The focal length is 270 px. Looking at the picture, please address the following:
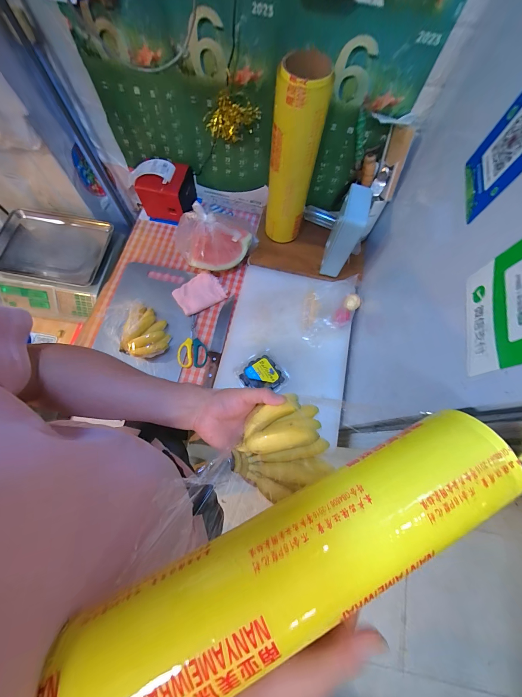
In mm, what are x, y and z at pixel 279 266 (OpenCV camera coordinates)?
(53, -230, 752)

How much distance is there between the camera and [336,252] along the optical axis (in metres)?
0.646

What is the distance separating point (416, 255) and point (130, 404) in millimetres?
671

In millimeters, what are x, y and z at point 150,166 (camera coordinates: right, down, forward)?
(-297, -487, 716)

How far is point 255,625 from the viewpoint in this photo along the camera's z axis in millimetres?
171

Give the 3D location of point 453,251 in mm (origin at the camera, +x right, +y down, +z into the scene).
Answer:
(420, -210, 582)

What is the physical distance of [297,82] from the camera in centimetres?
41.3

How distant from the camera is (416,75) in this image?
0.495 metres

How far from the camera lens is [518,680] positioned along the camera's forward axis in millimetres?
1171

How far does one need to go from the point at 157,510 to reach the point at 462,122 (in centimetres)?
82.1

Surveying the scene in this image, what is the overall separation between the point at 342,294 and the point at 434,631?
165.9 cm

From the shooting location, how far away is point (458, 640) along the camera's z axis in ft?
4.018

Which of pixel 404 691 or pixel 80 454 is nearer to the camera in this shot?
pixel 80 454

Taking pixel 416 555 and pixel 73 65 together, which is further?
pixel 73 65

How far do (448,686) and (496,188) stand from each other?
1.936 m

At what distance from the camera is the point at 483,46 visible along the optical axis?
17.38 inches

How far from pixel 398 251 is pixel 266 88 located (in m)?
0.452

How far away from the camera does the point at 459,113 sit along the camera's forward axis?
507mm

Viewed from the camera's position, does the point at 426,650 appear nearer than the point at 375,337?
No

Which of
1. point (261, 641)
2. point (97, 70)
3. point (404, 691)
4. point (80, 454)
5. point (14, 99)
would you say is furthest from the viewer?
point (404, 691)

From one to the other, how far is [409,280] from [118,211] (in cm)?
97.7

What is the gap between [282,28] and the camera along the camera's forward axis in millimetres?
478

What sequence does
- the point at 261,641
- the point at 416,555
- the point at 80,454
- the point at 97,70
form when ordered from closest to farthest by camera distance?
the point at 261,641 → the point at 416,555 → the point at 80,454 → the point at 97,70
